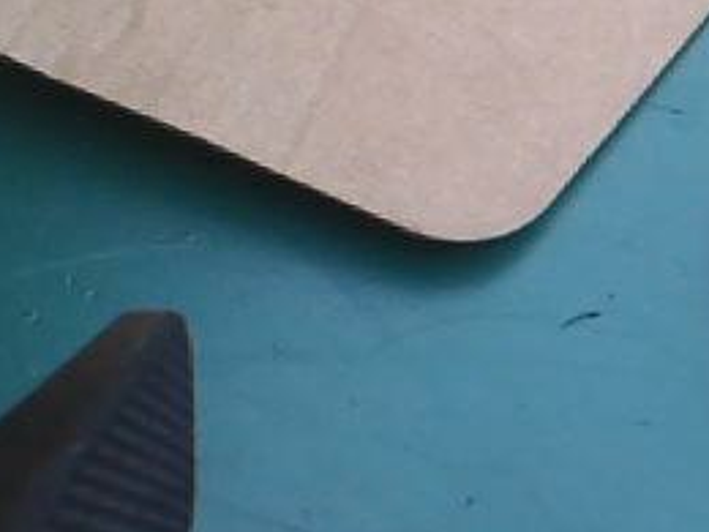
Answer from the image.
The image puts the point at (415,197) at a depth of 199 mm.
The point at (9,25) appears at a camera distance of 200 mm.
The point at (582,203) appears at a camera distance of 204 mm.
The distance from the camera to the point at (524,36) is 212 mm.
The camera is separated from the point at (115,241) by 196 mm.
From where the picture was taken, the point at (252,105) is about 203 mm away.
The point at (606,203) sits 205 mm from the camera.
